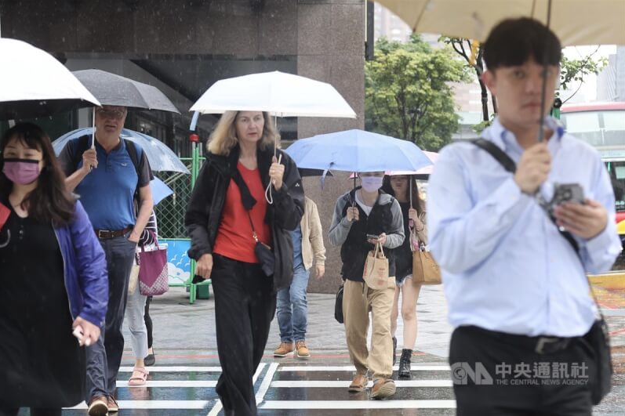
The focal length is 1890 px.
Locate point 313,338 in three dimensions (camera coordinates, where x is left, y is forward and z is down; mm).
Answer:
(-9, 21891, 1514)

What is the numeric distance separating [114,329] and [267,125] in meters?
2.24

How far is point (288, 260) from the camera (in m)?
11.3

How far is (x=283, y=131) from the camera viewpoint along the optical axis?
1661 inches

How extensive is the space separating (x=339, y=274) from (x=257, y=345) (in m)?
19.4

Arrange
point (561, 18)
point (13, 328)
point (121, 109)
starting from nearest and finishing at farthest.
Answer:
1. point (561, 18)
2. point (13, 328)
3. point (121, 109)

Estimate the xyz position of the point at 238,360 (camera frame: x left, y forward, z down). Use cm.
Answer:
(43, 1100, 89)

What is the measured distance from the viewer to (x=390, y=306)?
50.4ft

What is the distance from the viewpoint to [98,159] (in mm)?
13117

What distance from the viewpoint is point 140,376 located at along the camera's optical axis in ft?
53.5

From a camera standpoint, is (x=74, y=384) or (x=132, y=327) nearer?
(x=74, y=384)

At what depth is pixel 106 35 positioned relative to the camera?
31.7 meters

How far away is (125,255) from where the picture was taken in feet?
43.0

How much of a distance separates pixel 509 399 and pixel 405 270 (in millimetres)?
11280

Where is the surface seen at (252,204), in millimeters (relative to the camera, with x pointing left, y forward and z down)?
(357, 11336, -23)

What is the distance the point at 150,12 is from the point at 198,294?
202 inches

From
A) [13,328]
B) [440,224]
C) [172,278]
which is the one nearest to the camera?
[440,224]

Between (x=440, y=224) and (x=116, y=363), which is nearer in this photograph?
(x=440, y=224)

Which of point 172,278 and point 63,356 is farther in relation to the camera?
point 172,278

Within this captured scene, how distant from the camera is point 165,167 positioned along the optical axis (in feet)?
64.8

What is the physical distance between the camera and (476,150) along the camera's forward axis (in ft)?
18.9

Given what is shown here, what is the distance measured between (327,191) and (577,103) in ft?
92.1

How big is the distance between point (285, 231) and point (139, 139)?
853cm
